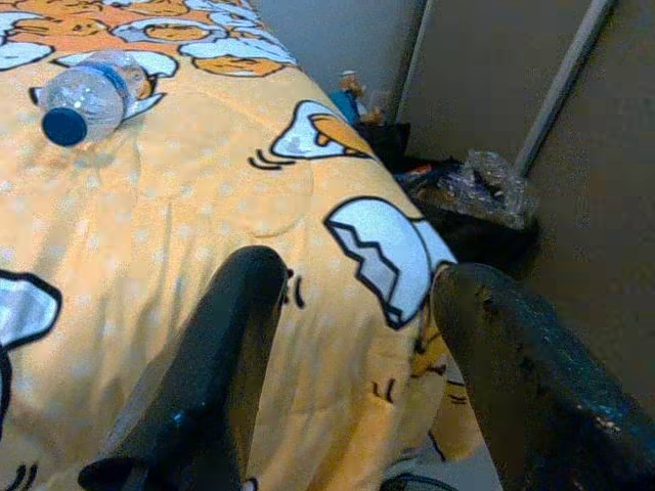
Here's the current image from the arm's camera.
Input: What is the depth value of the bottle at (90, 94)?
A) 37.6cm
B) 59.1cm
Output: A
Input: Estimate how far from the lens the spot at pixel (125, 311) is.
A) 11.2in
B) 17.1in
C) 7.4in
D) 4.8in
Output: A
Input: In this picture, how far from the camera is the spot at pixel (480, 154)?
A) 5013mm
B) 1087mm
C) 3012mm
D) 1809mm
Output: B
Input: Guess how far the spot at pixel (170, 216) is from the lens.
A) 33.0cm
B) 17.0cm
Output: A
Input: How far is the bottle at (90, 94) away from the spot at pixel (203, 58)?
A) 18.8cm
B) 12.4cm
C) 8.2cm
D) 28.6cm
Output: D
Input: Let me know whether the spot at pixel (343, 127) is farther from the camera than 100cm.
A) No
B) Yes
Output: A
